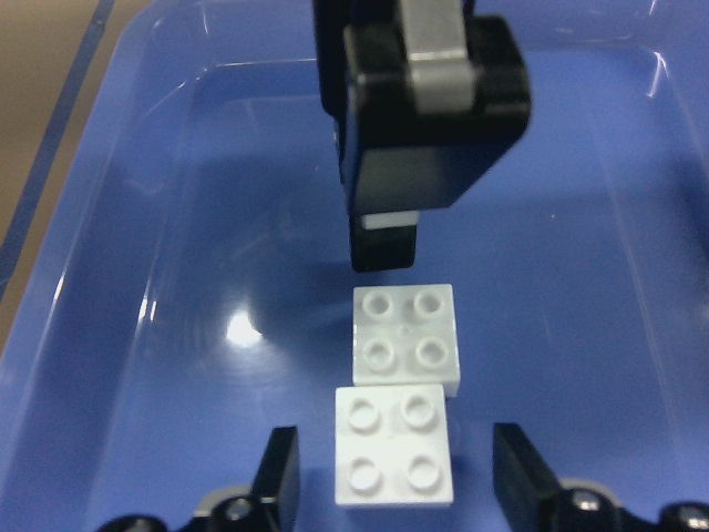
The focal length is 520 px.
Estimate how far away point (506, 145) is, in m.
0.08
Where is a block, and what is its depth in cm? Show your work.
Location: (392, 454)
Endpoints: (392, 386), (394, 506)
Span in the image = √((394 - 392)² + (506 - 386)²) = 120 px
True span ≈ 3.2 cm
Distance = focal length · true span / span in the image = 520 · 3.2 / 120 = 13.9 cm
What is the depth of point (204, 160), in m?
0.23
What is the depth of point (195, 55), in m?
0.25
